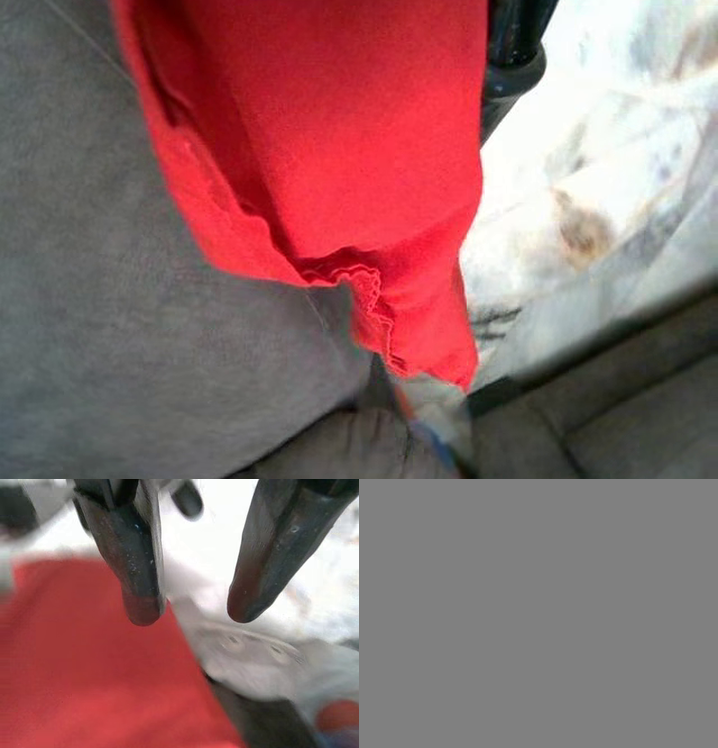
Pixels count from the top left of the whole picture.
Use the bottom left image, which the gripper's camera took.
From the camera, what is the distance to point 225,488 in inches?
22.76

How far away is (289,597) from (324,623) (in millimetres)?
164

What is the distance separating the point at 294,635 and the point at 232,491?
51.1 centimetres

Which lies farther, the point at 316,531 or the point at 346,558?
the point at 346,558

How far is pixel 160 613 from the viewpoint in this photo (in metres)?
0.090

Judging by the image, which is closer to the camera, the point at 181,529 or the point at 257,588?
the point at 257,588

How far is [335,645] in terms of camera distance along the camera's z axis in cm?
77.5

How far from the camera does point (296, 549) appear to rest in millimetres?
58

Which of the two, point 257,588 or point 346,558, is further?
point 346,558

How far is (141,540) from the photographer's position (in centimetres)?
5.5

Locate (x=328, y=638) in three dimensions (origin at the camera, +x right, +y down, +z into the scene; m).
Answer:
(0.520, 0.081, 0.767)

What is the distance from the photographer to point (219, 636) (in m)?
0.617

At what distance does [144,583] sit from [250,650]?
0.559 meters

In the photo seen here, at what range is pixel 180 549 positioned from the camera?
0.661 meters

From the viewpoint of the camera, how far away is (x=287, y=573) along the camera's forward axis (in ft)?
0.213

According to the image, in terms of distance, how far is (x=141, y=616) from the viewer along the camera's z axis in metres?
0.089

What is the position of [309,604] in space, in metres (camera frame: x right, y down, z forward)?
(0.418, -0.037, 0.715)

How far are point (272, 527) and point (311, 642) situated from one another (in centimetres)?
83.0

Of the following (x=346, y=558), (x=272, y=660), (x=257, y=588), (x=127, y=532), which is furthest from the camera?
(x=346, y=558)

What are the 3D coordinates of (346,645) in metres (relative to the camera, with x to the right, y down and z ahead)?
(0.587, 0.105, 0.774)

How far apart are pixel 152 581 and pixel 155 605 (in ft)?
0.052

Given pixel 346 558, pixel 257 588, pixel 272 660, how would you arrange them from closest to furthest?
1. pixel 257 588
2. pixel 272 660
3. pixel 346 558

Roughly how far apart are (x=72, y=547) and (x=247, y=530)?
28.15 inches
